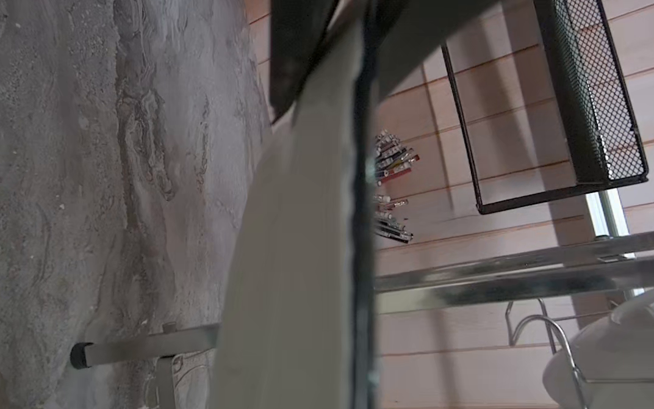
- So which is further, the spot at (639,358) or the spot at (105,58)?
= spot at (105,58)
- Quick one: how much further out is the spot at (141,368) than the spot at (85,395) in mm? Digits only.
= 53
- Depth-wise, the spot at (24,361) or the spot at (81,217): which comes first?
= spot at (24,361)
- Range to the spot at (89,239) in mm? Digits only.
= 274
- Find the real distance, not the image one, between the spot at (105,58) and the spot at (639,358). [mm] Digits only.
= 392
